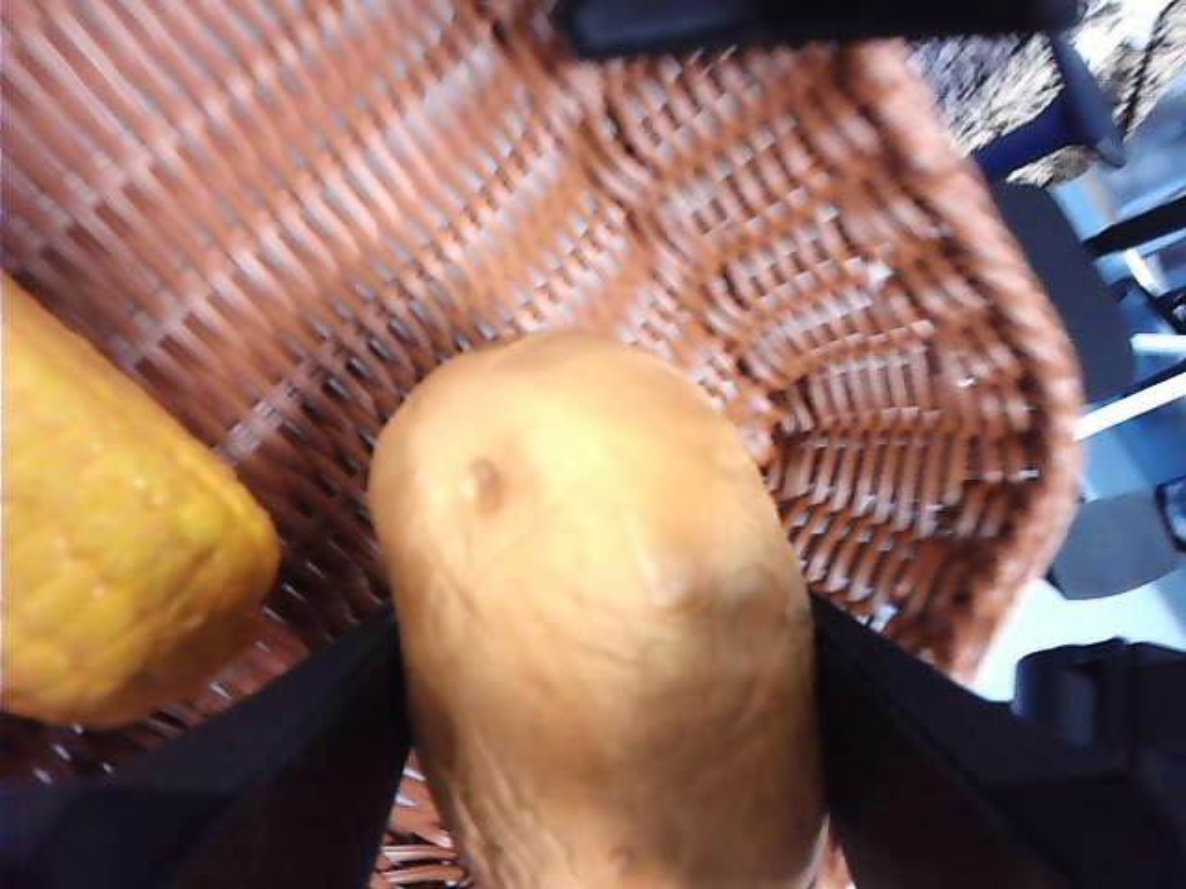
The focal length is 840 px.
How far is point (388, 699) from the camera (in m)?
0.111
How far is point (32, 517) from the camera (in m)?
0.112
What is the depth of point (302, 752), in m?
0.088
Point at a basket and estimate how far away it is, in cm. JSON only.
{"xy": [282, 202], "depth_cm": 17.6}
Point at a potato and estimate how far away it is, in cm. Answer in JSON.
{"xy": [603, 610], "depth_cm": 8.9}
